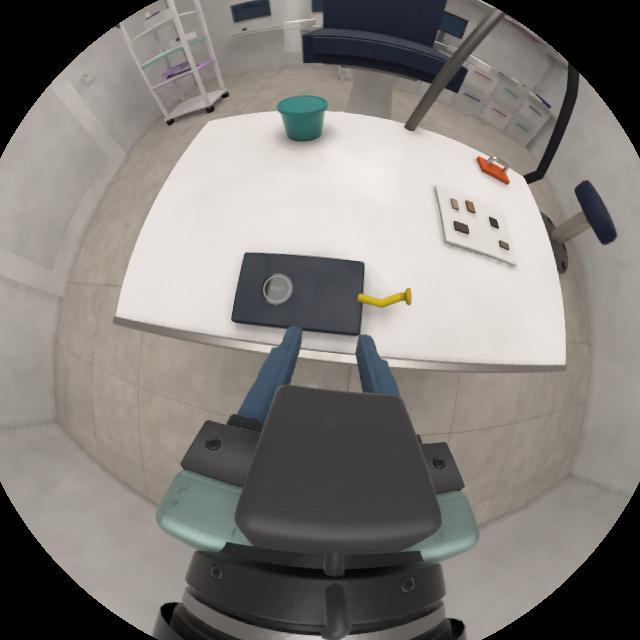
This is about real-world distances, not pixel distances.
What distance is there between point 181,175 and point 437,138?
602 millimetres

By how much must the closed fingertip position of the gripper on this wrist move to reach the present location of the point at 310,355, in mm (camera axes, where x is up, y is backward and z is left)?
(-27, -89, 19)

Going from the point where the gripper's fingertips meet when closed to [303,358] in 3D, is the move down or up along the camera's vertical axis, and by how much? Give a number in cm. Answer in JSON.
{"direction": "down", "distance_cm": 3.0}

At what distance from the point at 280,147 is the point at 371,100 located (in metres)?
1.139

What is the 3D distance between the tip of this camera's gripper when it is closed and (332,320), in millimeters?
85

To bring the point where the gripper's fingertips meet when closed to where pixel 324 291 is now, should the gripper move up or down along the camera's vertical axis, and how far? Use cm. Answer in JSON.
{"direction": "up", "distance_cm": 5.0}

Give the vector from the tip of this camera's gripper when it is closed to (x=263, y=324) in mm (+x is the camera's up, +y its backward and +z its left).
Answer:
(11, -84, 75)

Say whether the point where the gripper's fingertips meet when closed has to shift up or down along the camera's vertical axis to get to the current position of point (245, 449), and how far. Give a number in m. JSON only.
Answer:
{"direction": "down", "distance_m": 0.020}

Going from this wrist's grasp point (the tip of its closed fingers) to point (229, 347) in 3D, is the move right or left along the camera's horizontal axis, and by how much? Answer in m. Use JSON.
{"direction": "left", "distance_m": 0.123}

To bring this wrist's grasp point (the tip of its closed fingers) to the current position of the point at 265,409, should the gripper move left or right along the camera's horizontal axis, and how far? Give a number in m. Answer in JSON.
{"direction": "left", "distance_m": 0.029}

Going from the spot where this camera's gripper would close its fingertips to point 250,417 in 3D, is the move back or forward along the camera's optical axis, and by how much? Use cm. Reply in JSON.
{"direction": "back", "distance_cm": 9.6}

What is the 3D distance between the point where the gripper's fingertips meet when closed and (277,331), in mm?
116

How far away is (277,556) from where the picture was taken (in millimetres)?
20

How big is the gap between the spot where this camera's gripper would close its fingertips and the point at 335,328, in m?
0.083

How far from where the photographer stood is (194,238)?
29.0 centimetres

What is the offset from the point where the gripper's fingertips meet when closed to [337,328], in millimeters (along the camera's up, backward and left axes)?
(6, -82, -13)

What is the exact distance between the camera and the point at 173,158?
123.4 cm

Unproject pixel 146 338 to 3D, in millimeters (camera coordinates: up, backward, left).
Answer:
(-108, -979, 1016)

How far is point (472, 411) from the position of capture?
3.010 feet

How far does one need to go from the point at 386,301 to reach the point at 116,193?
2651 millimetres
